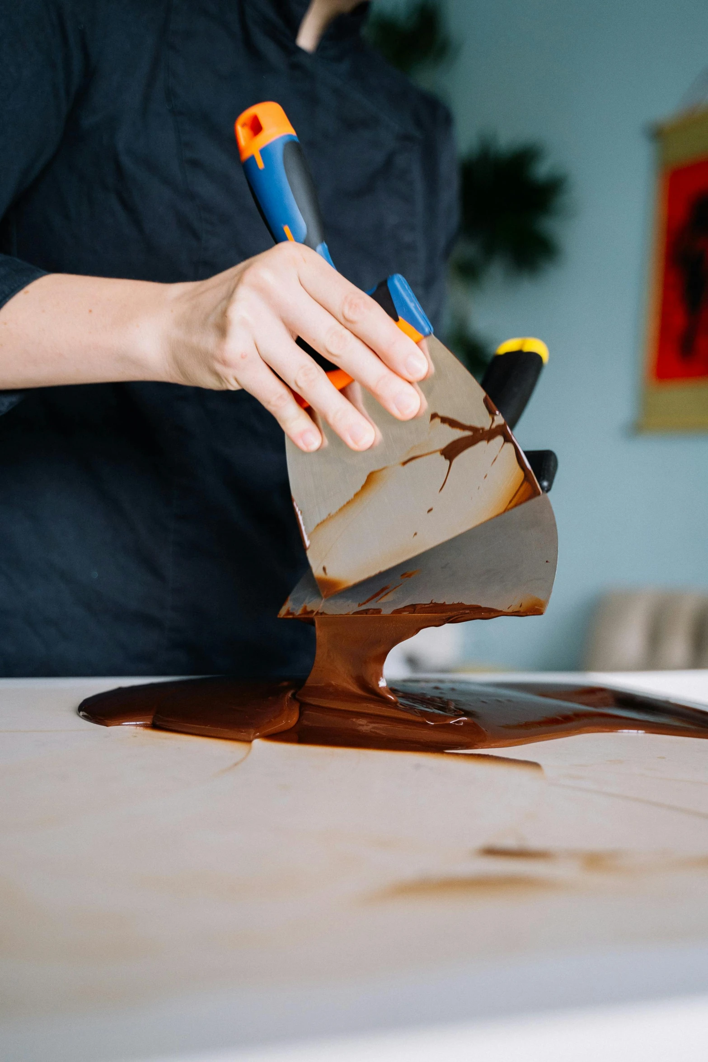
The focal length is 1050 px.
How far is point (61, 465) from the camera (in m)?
0.670
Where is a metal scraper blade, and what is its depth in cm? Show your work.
Location: (454, 575)
Edge pixels: (280, 615), (556, 549)
Size in pixels = sqrt((556 - 280)^2 + (615 - 549)^2) = 284 px
Actual size ≈ 14.5 cm
Depth = focal length * actual size / size in pixels = 1050 * 14.5 / 284 = 53.6 cm
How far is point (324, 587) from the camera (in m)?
0.547
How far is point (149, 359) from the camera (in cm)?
53.0
